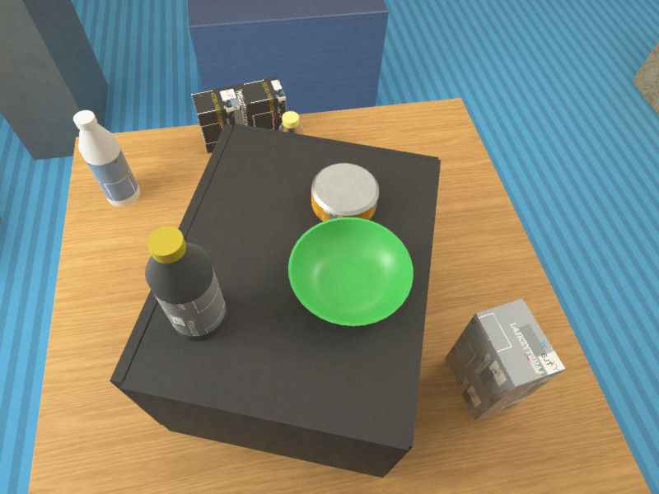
Along the viewing direction, how far away is the bottle at (184, 285)? No need to be exact. Answer: Maybe 0.43 m.
Along the viewing direction, how far away is the spot at (8, 277)? No need to be exact. Answer: Maybe 1.76 m.
Along the viewing direction, how far away is the spot at (21, 324)? No need to be exact. Answer: Maybe 1.66 m.
Along the viewing direction, how far away is the bowl at (350, 271)? No need to be exact. Answer: Maybe 0.57 m.
